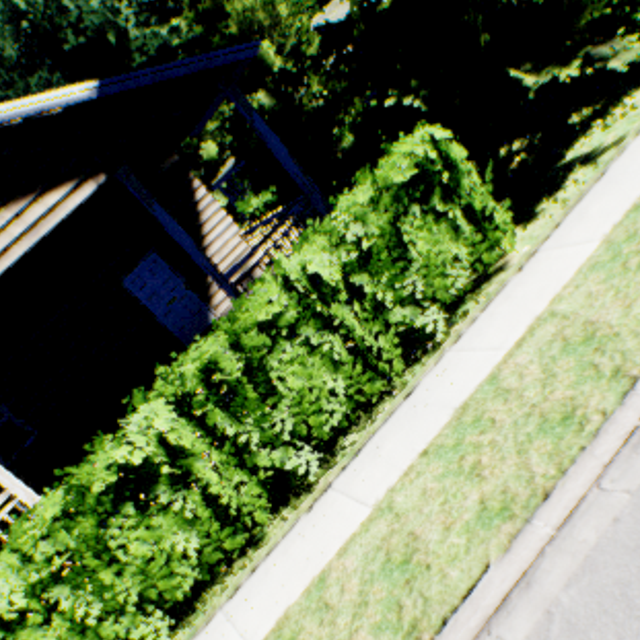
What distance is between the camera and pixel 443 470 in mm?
5941

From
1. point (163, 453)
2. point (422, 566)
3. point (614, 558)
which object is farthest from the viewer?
point (163, 453)

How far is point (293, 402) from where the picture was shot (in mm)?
7610

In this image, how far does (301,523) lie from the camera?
7053mm

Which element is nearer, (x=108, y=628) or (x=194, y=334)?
(x=108, y=628)

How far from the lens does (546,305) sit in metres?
7.19

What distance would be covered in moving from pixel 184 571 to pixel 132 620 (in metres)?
0.78

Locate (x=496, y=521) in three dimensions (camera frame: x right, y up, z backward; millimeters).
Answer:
(1366, -1574, -4837)

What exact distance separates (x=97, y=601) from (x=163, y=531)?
1006 millimetres

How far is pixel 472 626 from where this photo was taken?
4187 mm

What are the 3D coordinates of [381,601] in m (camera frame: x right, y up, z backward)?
(0.50, -2.29, -4.99)

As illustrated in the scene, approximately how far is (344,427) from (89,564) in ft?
11.1

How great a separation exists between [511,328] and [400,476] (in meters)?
2.18

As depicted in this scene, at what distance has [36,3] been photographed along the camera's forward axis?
4721 cm

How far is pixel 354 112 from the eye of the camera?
22.3 metres

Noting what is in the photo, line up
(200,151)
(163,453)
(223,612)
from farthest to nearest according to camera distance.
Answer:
(200,151) > (163,453) > (223,612)

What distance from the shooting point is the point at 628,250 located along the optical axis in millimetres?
6911

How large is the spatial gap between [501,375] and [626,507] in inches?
98.3

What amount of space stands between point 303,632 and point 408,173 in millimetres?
5434

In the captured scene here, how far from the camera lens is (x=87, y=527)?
22.7 feet

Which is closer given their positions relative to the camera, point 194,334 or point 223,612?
point 223,612

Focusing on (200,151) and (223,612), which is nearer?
(223,612)

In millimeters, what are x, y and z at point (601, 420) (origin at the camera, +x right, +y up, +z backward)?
(2189, -809, -4975)
